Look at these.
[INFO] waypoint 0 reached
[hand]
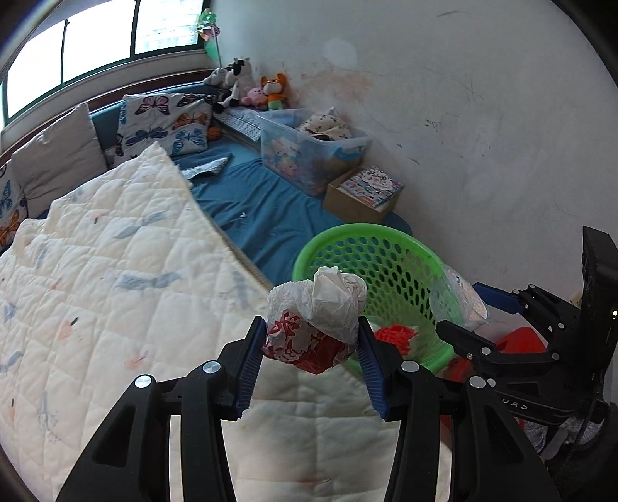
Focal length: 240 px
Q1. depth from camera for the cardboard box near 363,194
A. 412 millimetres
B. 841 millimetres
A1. B

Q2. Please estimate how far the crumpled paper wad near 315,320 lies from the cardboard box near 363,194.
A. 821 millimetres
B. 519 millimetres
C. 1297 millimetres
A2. A

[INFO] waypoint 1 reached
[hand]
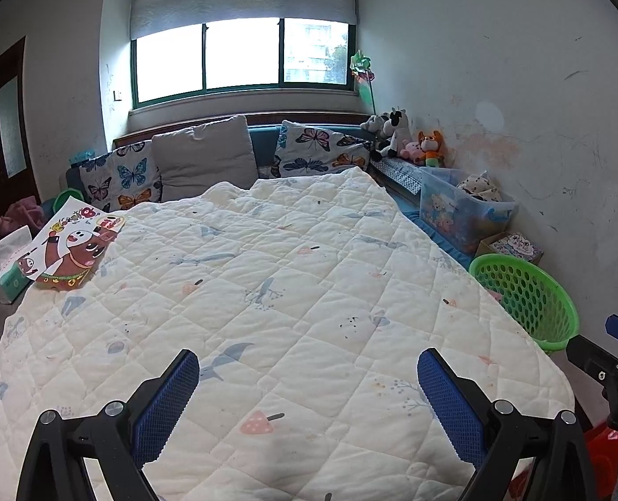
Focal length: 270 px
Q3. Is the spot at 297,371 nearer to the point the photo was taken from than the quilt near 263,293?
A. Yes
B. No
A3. A

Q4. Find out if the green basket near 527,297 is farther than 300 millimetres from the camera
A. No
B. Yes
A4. B

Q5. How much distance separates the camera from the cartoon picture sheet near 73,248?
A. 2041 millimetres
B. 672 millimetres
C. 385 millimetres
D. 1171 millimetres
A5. C

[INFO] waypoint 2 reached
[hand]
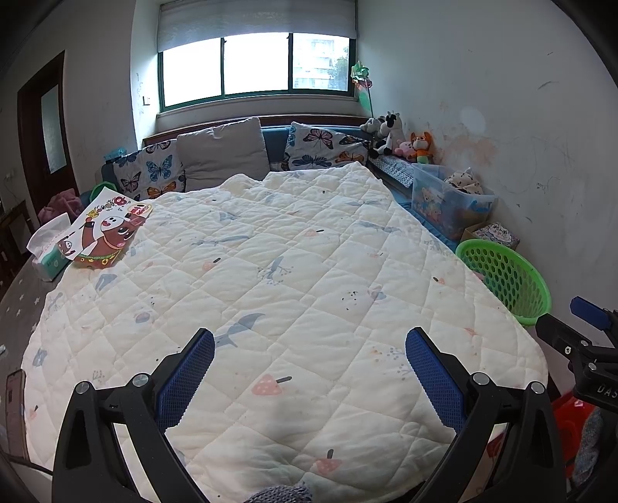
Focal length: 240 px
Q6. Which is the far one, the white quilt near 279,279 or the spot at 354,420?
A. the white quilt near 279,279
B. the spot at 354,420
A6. A

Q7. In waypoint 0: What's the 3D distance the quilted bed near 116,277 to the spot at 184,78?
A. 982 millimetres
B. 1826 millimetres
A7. B

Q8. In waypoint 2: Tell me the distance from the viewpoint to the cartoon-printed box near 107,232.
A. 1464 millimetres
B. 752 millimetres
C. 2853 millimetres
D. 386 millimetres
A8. D

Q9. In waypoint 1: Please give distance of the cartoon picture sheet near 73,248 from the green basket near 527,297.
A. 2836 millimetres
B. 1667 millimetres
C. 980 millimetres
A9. C

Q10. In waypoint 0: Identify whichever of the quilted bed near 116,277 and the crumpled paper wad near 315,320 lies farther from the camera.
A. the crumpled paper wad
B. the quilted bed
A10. B

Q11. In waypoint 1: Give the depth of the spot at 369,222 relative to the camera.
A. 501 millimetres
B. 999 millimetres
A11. A

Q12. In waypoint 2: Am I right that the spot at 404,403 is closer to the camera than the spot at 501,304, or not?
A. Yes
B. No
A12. A

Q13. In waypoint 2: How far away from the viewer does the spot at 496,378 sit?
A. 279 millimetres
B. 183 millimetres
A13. B

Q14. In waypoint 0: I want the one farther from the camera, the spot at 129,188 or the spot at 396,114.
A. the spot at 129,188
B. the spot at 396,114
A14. B

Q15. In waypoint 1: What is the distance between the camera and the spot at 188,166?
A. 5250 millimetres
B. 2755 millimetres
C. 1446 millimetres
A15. C

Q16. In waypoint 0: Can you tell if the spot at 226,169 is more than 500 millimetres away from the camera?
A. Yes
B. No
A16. A

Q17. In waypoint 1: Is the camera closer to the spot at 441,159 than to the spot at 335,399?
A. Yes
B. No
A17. B

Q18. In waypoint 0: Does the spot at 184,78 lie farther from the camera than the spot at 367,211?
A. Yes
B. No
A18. A

